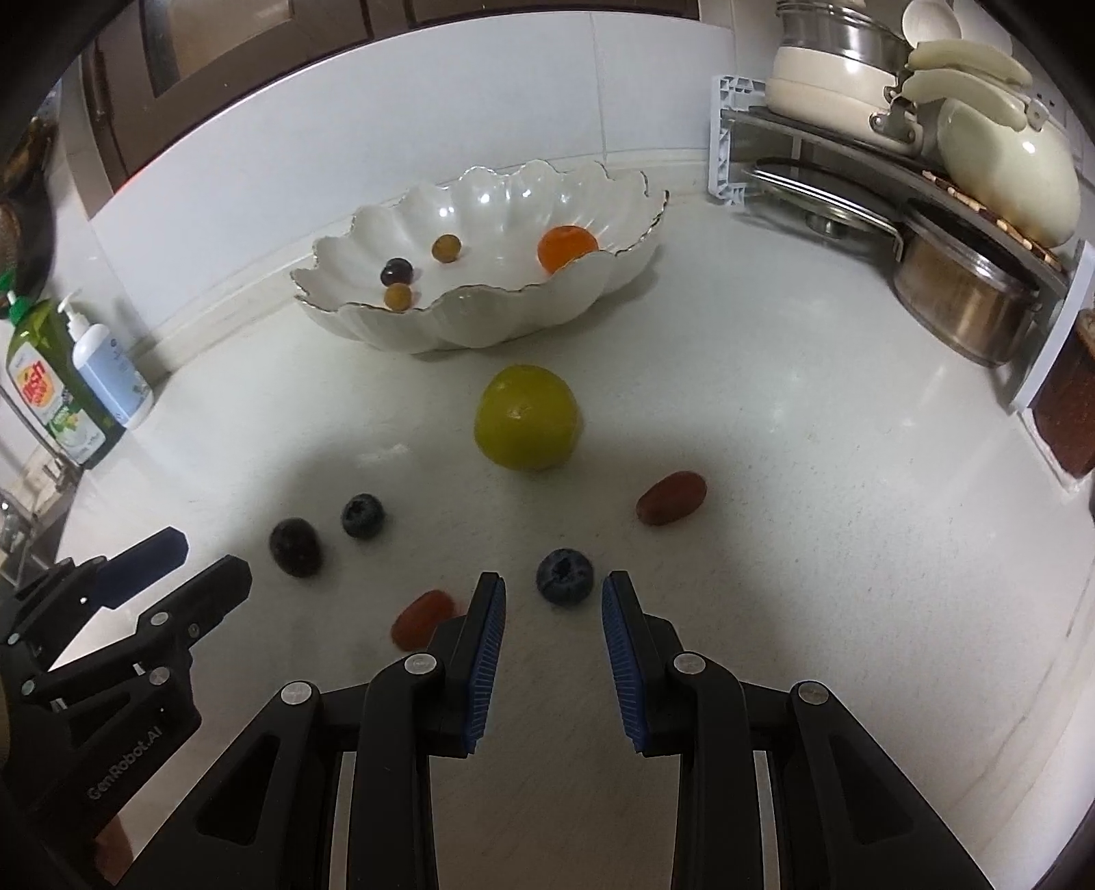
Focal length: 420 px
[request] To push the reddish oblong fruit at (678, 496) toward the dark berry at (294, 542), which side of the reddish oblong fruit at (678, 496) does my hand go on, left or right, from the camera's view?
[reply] right
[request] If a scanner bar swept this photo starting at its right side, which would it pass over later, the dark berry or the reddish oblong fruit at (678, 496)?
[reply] the dark berry
